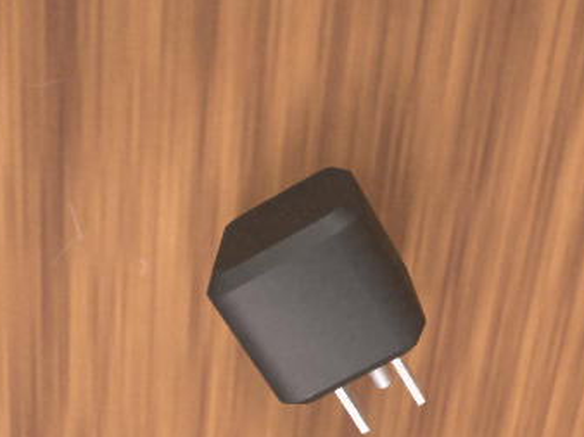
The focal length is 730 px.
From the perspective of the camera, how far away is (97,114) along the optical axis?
0.15 m

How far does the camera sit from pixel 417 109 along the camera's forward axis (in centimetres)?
15.3

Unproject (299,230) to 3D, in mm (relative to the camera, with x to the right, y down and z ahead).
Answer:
(1, 2, 125)

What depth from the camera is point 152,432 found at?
177 millimetres

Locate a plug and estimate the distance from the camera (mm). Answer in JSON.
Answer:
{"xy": [318, 292], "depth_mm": 125}

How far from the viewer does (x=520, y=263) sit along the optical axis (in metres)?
0.16

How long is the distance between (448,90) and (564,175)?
1.27 inches

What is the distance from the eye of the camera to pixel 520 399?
17.4cm

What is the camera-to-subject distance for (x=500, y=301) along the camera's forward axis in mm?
166

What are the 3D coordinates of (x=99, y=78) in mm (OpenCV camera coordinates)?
(-39, -28, 152)

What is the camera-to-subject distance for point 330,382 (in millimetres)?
131

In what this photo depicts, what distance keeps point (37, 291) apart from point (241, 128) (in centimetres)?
5.9

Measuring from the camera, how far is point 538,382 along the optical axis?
0.567 feet
